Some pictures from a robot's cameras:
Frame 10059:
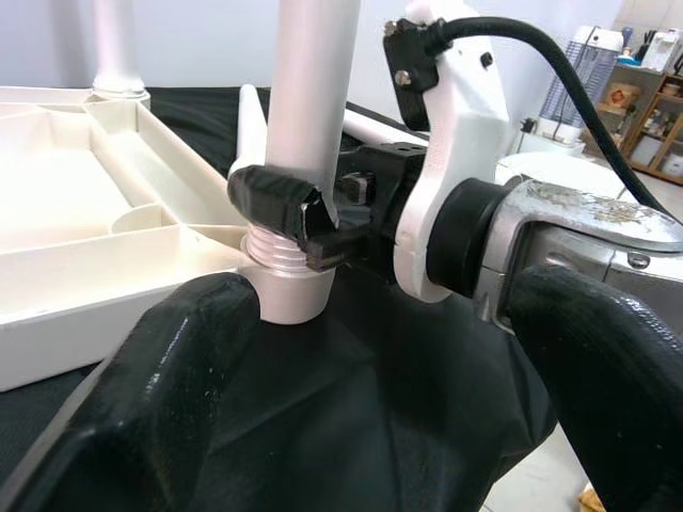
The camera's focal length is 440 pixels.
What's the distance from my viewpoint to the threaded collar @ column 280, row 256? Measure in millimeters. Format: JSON {"estimate_mm": 194}
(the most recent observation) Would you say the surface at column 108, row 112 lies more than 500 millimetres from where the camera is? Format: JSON {"estimate": false}
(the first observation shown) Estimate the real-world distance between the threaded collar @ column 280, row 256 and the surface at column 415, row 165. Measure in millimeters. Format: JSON {"estimate_mm": 71}
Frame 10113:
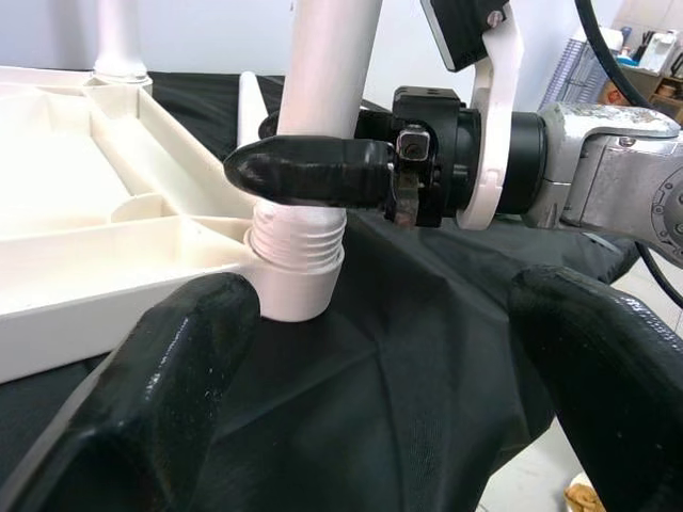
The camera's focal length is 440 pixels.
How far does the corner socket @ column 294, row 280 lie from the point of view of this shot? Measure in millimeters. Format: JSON {"estimate_mm": 192}
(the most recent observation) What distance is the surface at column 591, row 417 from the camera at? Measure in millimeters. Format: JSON {"estimate_mm": 69}
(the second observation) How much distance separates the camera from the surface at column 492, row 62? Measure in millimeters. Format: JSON {"estimate_mm": 157}
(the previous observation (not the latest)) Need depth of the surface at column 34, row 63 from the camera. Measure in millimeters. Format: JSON {"estimate_mm": 384}
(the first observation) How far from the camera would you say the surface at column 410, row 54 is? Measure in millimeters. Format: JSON {"estimate_mm": 153}
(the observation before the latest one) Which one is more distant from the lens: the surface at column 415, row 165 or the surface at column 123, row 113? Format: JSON {"estimate": "surface at column 123, row 113"}
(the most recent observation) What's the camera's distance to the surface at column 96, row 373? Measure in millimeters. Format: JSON {"estimate_mm": 63}
